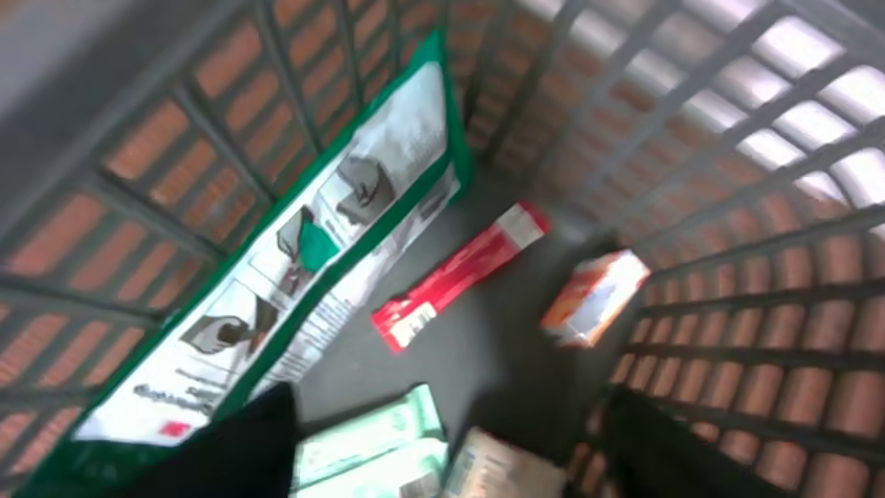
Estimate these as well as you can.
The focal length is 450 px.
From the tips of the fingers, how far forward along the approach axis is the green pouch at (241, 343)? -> 11.2 cm
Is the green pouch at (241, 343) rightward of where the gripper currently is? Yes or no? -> no
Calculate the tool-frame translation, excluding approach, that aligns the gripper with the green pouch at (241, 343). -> left: 10.4 cm, then down: 7.1 cm
